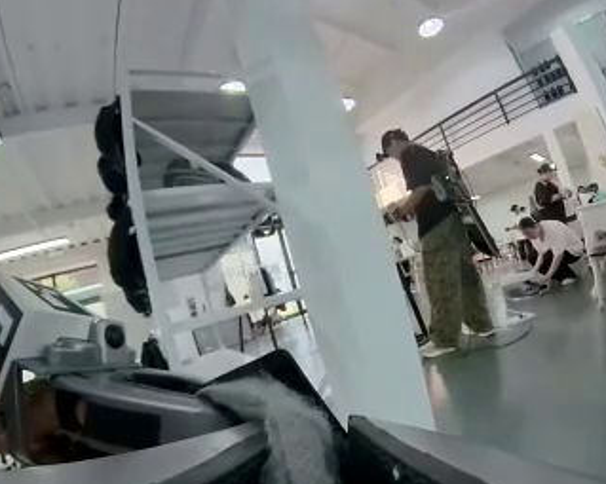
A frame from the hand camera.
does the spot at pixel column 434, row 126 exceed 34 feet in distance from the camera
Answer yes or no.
no
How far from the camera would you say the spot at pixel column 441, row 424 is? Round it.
3 feet
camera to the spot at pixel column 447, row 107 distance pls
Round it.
19 feet
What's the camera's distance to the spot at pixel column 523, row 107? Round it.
15 feet
